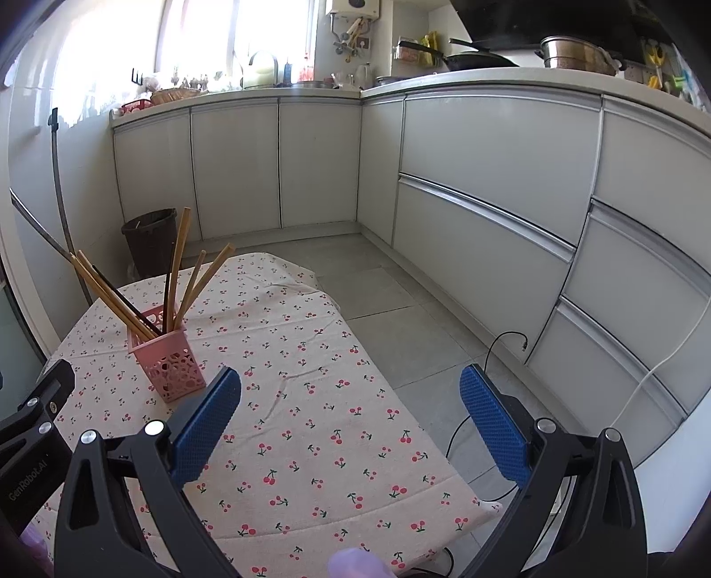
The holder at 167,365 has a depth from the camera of 26.4cm.
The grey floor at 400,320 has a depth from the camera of 88.3cm.
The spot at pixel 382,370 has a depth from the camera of 69.8cm.
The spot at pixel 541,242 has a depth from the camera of 49.3cm.
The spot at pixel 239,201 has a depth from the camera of 116.0cm.
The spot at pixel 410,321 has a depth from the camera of 88.0cm.
